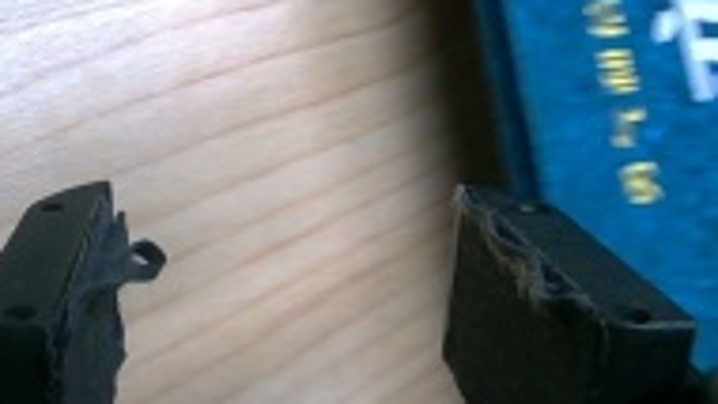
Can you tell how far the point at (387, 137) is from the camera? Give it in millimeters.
150
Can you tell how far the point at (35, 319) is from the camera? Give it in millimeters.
67
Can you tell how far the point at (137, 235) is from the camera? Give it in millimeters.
117
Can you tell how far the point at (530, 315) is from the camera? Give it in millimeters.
87
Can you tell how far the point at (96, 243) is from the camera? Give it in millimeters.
84
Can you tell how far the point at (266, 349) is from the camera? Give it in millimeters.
127
